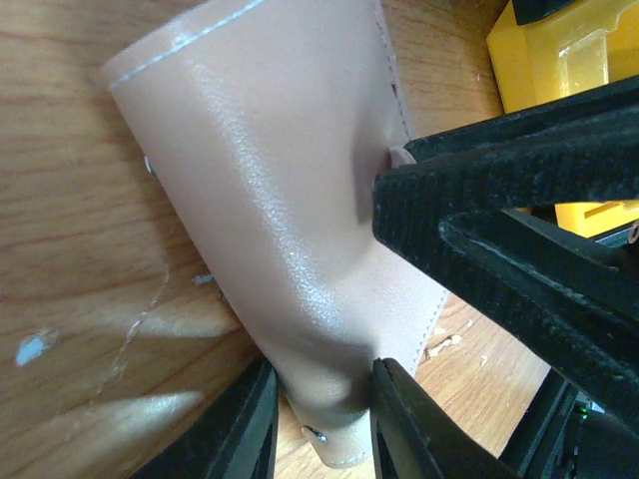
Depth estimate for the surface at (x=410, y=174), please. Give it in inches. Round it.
3 inches
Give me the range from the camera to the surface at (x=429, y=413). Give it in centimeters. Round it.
7 centimeters
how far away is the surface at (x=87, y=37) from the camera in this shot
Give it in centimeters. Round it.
6 centimeters
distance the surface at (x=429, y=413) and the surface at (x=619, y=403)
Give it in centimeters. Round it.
3 centimeters
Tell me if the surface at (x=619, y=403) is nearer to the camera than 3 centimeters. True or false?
False
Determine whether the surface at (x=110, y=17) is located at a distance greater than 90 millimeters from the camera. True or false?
False
